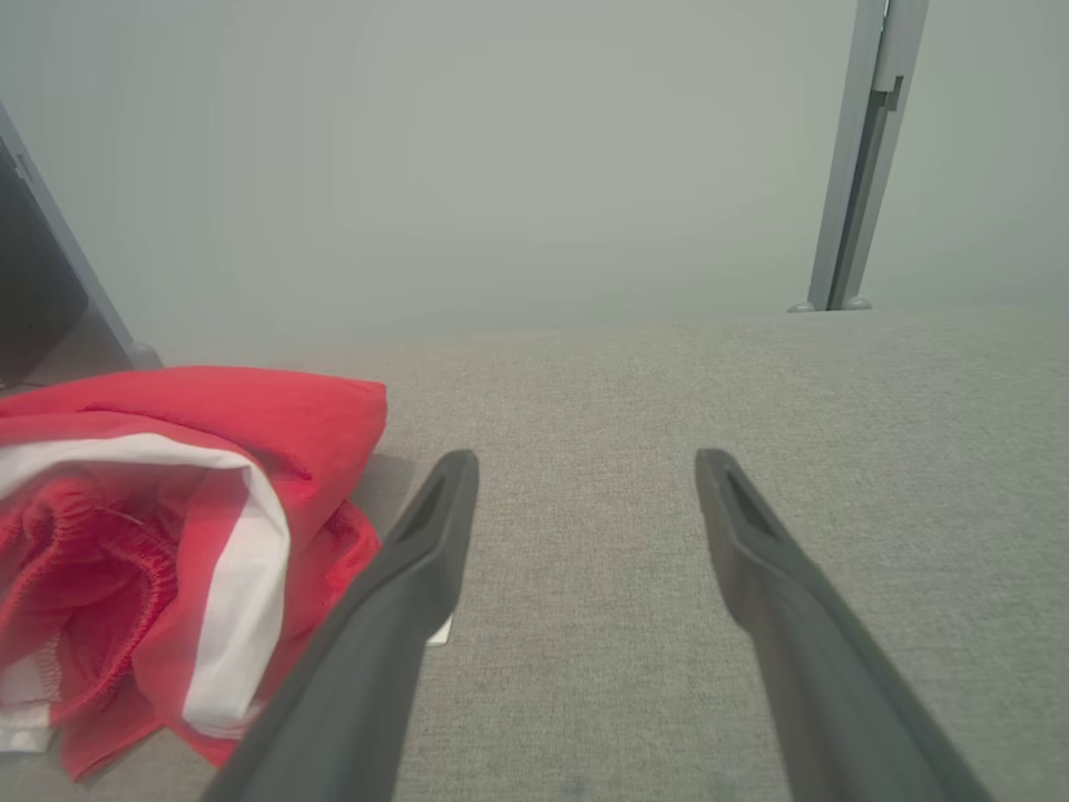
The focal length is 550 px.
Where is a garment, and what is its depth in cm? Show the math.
Pixel: (129, 546)
Opposite edges: (113, 374), (149, 736)
Span in pixels = sqrt((149 - 113)^2 + (736 - 374)^2) = 364 px
Physical span: about 13.9 cm
Distance from the camera = focal length * physical span / span in pixels = 550 * 13.9 / 364 = 21.0 cm
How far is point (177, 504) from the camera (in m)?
0.201
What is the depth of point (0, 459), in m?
0.170
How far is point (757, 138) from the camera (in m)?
0.613
